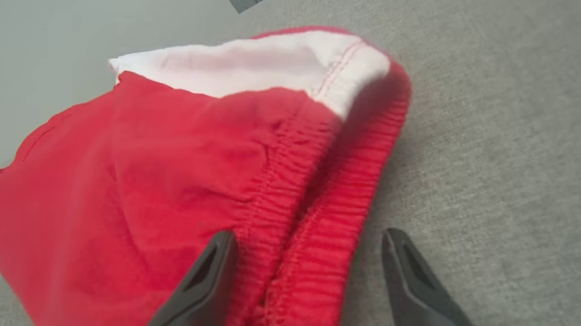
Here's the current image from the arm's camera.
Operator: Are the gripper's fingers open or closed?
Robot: The gripper is open, with a gap between its two fingers.
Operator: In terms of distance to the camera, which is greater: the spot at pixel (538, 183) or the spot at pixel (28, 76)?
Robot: The spot at pixel (28, 76)
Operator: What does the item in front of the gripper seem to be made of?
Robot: It seems to be made of soft, stretchy fabric.
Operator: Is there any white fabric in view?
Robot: Yes, there is white fabric near the top of the photo.
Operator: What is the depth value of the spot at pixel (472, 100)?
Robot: About 121 mm
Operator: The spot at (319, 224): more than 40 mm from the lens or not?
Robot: Yes
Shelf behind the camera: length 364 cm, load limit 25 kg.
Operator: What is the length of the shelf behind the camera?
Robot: 364 cm
